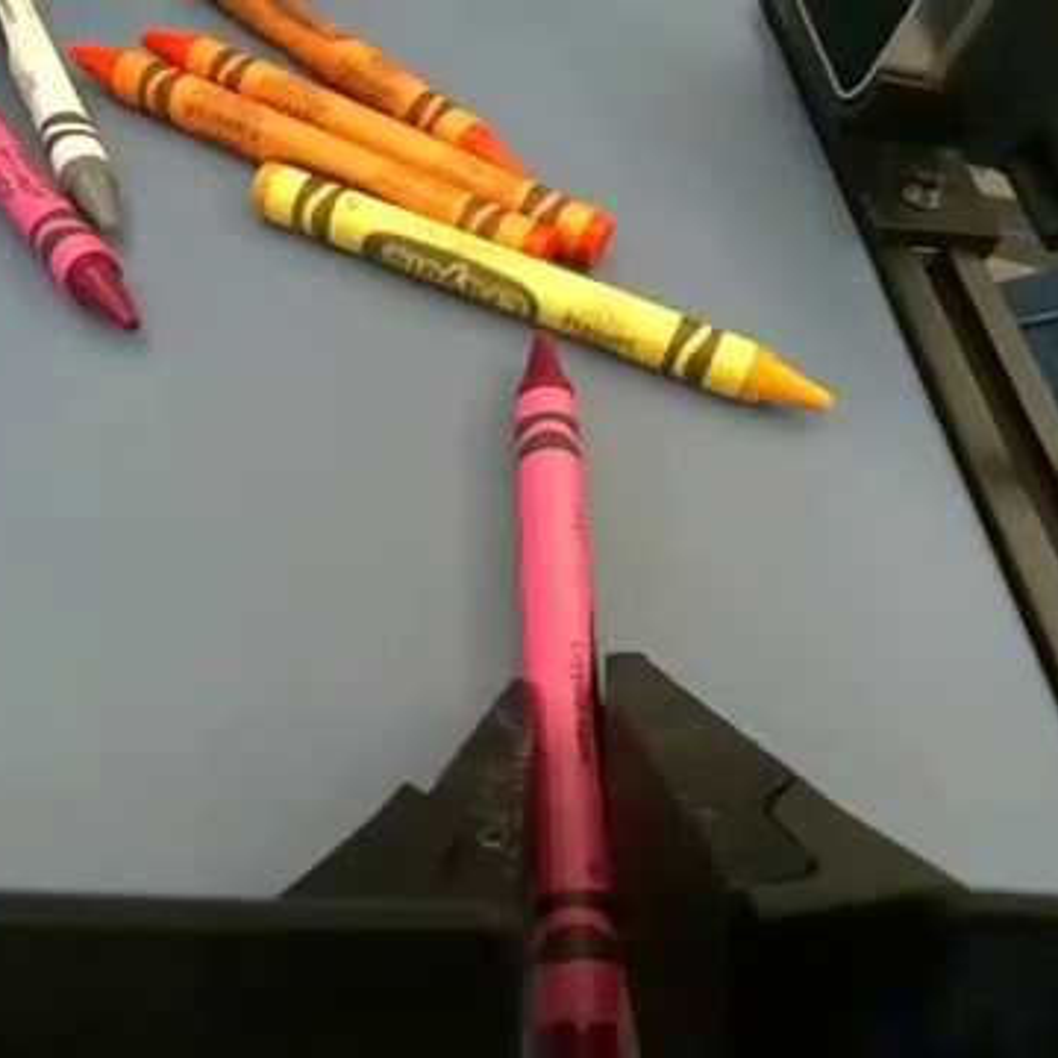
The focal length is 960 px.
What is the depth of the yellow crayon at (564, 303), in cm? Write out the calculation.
Real size ~ 9.3 cm
Edges: (252, 182), (831, 406)
Apparent size = sqrt((831 - 252)**2 + (406 - 182)**2) = 621 px
Depth = focal length * real size / apparent size = 960 * 9.3 / 621 = 14.4 cm
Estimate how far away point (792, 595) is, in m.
0.124
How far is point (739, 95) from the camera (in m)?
0.184
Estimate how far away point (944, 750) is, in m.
0.115
